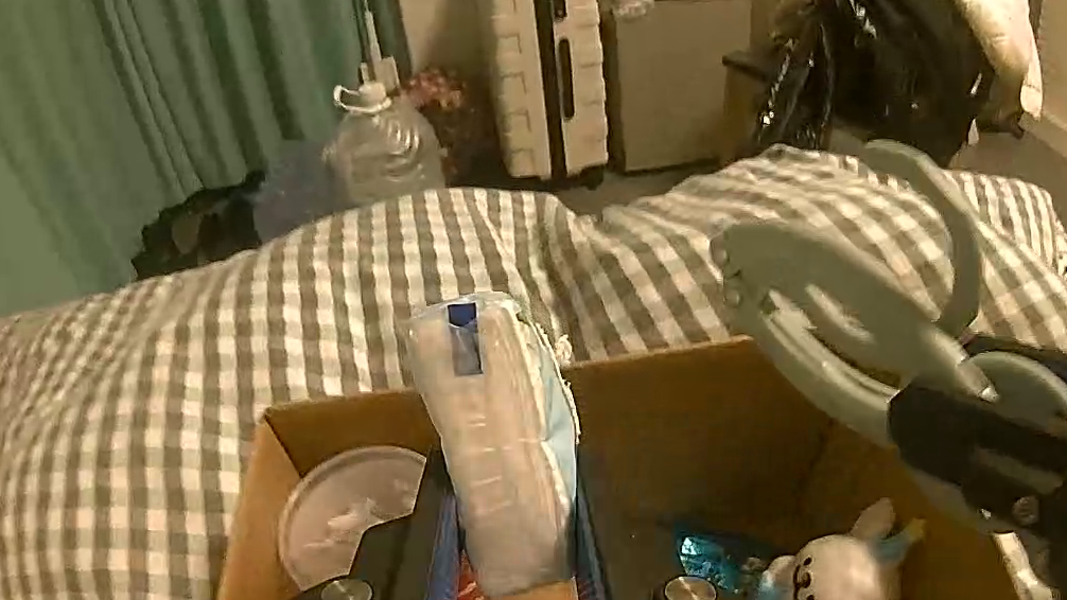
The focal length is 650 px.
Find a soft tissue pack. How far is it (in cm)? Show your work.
Pixel: (493, 440)
Edge pixels: (462, 297), (554, 582)
Apparent size = √((554 − 462)² + (582 − 297)²) = 299 px
Real size ≈ 4.8 cm
Depth = focal length × real size / apparent size = 650 × 4.8 / 299 = 10.4 cm
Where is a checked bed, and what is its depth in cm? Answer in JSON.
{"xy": [111, 385], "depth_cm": 29.1}
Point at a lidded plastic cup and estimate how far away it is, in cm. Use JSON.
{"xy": [347, 514], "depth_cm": 19.3}
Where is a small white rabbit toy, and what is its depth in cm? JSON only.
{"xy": [838, 571], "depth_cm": 17.3}
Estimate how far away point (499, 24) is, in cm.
143.3
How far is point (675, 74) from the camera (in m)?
1.604
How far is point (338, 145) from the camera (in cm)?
137.5
